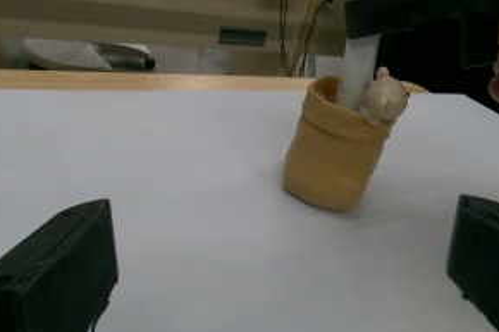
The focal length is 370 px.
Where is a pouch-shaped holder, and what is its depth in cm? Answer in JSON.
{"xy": [334, 152], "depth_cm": 25.9}
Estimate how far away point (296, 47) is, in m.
1.59
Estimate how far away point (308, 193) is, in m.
0.28
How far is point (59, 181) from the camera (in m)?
0.25
